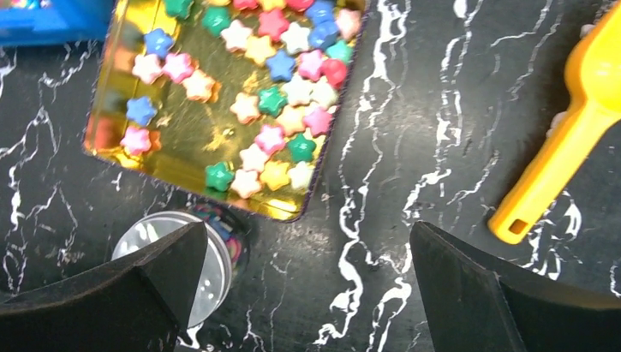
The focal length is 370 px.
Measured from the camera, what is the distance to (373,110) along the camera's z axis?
0.992 feet

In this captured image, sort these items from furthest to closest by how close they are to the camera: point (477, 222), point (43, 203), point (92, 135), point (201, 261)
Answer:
point (43, 203) > point (477, 222) > point (92, 135) > point (201, 261)

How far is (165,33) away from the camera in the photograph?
11.79 inches

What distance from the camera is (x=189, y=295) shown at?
0.429ft

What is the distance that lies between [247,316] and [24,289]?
213mm

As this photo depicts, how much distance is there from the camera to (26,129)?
1.086 ft

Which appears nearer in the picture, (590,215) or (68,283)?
(68,283)

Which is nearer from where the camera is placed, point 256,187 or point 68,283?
point 68,283

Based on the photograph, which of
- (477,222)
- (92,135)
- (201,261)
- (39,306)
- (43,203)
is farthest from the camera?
(43,203)

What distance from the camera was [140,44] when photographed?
0.974ft

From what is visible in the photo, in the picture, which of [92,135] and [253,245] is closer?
[92,135]

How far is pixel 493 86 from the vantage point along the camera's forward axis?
29.3 cm

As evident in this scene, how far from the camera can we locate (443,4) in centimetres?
29.2

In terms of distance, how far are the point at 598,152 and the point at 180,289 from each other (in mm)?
323

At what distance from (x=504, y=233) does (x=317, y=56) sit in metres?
0.196

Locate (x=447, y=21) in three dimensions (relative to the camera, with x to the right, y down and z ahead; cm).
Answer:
(10.8, -12.1, 29.2)

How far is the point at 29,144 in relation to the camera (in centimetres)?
33.2

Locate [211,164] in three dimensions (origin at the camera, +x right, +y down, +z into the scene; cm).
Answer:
(-8.3, -1.0, 31.3)

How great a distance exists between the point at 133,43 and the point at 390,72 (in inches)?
8.01

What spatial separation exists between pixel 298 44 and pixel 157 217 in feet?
0.541

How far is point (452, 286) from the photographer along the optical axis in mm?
104

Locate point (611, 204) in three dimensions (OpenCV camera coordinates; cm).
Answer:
(23.9, 2.3, 29.1)

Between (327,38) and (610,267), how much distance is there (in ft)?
0.953
